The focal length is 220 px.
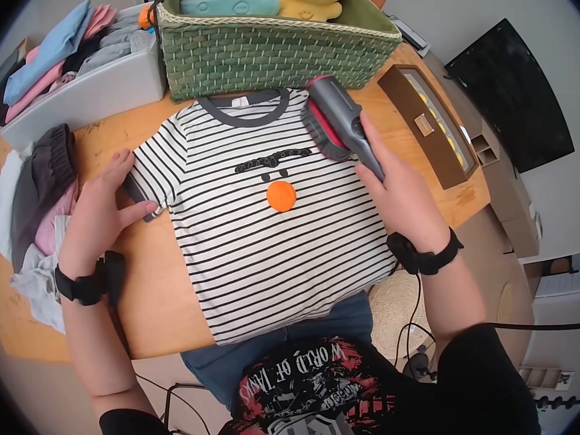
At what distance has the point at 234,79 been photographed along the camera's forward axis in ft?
0.949

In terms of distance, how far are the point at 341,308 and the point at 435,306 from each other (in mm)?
229

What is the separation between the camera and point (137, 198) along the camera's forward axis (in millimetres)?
262

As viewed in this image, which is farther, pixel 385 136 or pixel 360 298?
pixel 360 298

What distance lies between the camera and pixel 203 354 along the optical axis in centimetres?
37.6

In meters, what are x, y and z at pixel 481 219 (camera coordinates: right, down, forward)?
(1.407, 0.029, 1.195)

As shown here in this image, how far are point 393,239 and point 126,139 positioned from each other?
43.2cm

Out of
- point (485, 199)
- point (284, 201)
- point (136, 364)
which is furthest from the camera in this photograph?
point (136, 364)

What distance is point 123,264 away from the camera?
0.744ft

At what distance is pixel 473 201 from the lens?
47.7 cm

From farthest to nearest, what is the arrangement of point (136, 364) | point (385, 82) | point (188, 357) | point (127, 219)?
1. point (136, 364)
2. point (385, 82)
3. point (188, 357)
4. point (127, 219)

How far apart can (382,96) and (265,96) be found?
288 mm

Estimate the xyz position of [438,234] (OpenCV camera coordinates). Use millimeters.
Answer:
(171, 21, 219)

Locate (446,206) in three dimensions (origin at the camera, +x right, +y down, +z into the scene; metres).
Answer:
(0.359, -0.022, 0.424)

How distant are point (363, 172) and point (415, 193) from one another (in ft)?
0.253

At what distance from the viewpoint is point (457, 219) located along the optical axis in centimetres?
44.1

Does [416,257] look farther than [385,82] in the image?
No

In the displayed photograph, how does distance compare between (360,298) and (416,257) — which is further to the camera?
(360,298)

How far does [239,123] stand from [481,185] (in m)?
0.695

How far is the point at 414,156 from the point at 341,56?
262mm

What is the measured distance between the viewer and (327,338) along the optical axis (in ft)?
1.134

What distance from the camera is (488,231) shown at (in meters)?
1.270

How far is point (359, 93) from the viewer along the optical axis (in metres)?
0.428
